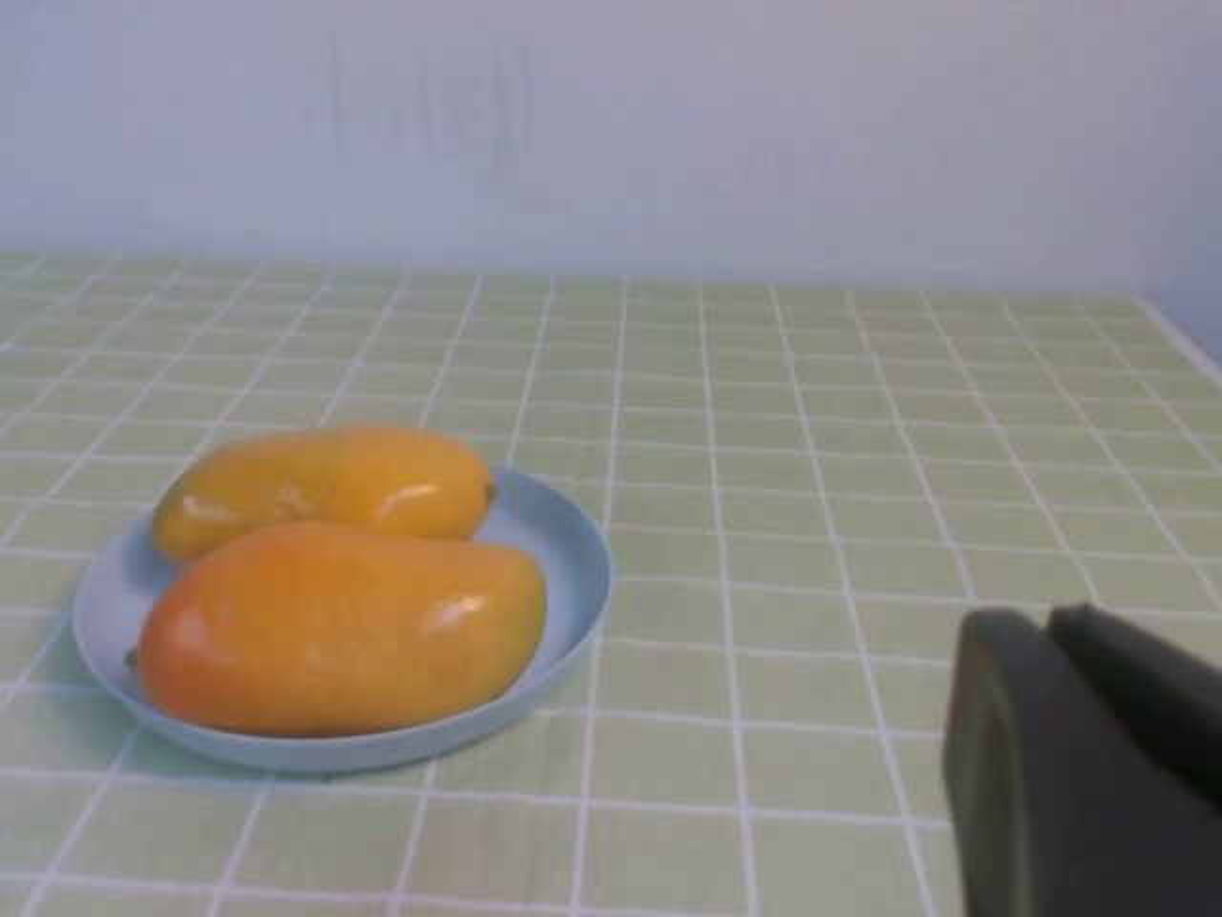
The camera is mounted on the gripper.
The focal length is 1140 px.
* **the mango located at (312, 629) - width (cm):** 6.7
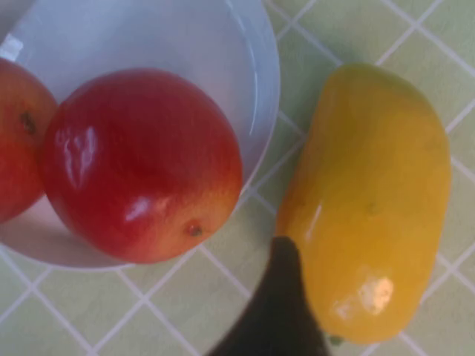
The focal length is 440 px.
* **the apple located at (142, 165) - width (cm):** 7.7
